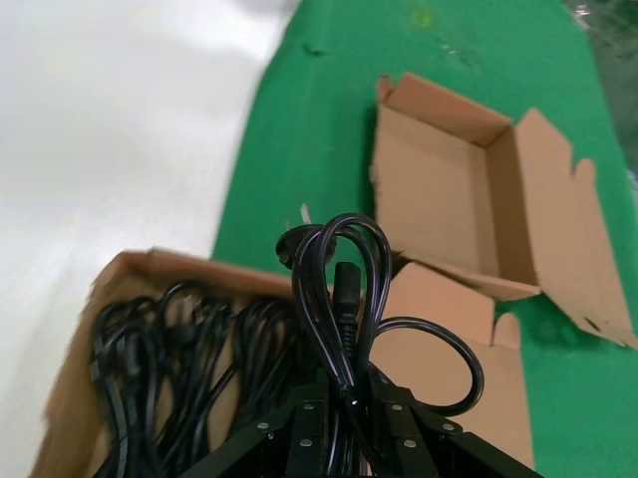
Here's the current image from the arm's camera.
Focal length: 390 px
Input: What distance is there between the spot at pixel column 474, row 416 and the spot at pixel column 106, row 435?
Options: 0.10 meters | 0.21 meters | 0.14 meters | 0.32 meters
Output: 0.32 meters
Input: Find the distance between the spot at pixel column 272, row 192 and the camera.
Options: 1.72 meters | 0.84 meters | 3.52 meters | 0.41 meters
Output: 0.41 meters
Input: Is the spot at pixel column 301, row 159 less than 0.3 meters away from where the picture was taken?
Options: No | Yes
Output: No
